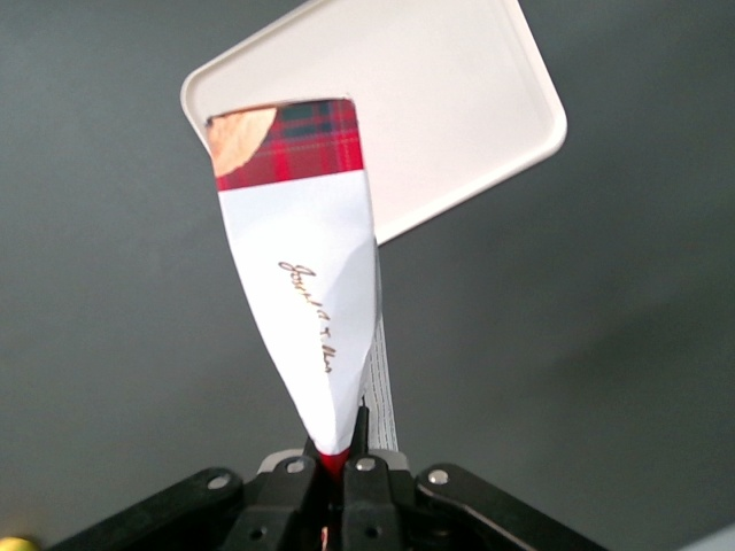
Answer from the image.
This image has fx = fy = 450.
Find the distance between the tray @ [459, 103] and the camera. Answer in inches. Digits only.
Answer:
19.7
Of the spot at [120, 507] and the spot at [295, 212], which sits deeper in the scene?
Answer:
spot at [120, 507]
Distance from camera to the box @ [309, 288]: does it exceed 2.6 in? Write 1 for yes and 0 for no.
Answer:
1
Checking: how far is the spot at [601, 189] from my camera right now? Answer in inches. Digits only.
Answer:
20.6
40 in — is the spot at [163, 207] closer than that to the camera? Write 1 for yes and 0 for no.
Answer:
1
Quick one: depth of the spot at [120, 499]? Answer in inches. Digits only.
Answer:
23.6
